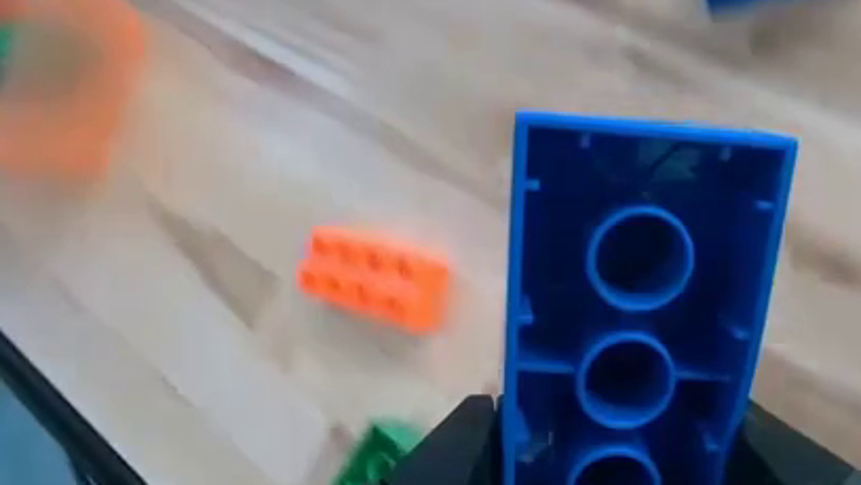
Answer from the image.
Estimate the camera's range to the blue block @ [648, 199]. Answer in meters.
0.086 m
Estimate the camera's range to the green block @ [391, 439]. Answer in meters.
0.296 m
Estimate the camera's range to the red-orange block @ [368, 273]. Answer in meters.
0.311 m
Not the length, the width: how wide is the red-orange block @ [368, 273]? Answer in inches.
1.4 in
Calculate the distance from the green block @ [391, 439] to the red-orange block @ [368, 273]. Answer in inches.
3.0 in
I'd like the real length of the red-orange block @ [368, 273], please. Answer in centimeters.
7.1 cm
